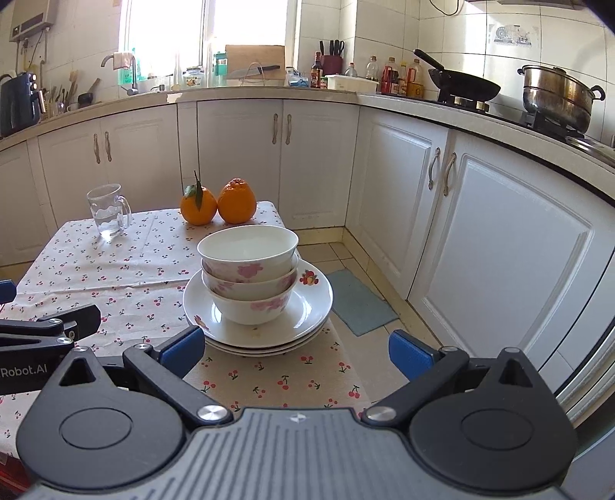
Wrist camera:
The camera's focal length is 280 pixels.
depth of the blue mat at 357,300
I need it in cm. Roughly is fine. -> About 122 cm
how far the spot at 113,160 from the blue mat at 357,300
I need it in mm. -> About 1273 mm
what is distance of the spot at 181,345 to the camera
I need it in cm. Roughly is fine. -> About 11 cm
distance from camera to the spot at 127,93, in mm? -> About 1134 mm
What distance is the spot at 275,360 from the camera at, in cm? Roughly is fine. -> About 31 cm
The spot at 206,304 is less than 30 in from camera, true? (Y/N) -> Y
